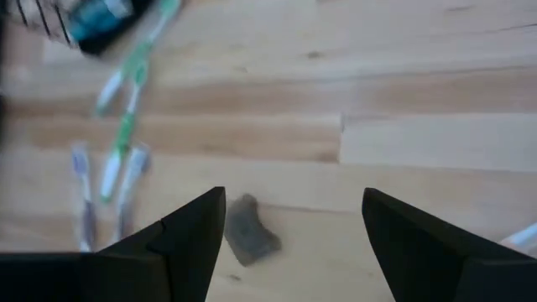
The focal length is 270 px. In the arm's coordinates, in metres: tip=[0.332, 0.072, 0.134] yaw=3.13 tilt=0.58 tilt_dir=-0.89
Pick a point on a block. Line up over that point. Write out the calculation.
Block: at (250, 235)
Spot straight below the gripper: (344, 183)
Offset right in the image ≈ -0.089 m
Offset up in the image ≈ -0.052 m
Image right, in the arm's axes = (cos(yaw), sin(yaw)) = (cos(3.13), sin(3.13)) = (-1.000, 0.012)
Image up, in the arm's axes = (-sin(yaw), cos(yaw)) = (-0.012, -1.000)
Move = offset right × image right + offset up × image up = -0.089 × (-1.000, 0.012) + (-0.052) × (-0.012, -1.000) = (0.090, 0.051) m
Target = tip + move = (0.332, 0.072) + (0.090, 0.051) = (0.422, 0.123) m
Length of the move = √(0.090² + 0.051²) = 0.103 m
Lined up before moving (within 0.02 m)? 0.103 ≥ 0.02, so no
